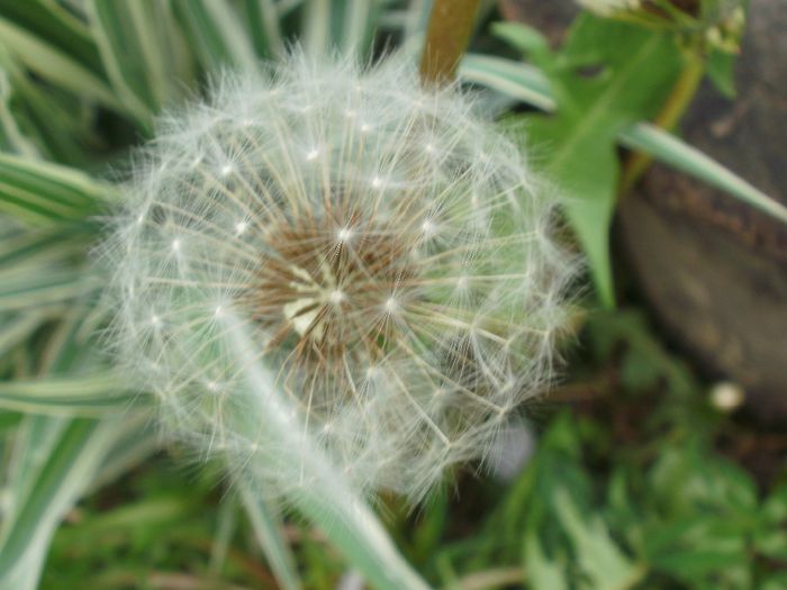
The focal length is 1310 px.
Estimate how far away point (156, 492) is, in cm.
21.7
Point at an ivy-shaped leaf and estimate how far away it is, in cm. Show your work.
Position in the image: (595, 116)
Edges: (602, 300), (604, 19)
Size in the image = sqrt((604 - 602)**2 + (300 - 19)**2) = 281 px
Real size ~ 3.7 cm
Depth = focal length * real size / size in the image = 1310 * 3.7 / 281 = 17.2 cm
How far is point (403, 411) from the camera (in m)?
0.145
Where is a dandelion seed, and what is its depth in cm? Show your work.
Position in the image: (338, 274)
Edges: (119, 214), (554, 332)
Size in the image = sqrt((554 - 119)**2 + (332 - 214)**2) = 451 px
Real size ~ 5.0 cm
Depth = focal length * real size / size in the image = 1310 * 5.0 / 451 = 14.5 cm
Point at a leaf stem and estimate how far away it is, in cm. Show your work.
Position in the image: (668, 115)
Edges: (622, 194), (703, 56)
Size in the image = sqrt((703 - 622)**2 + (194 - 56)**2) = 160 px
Real size ~ 2.2 cm
Depth = focal length * real size / size in the image = 1310 * 2.2 / 160 = 18.0 cm
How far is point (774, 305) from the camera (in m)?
0.197
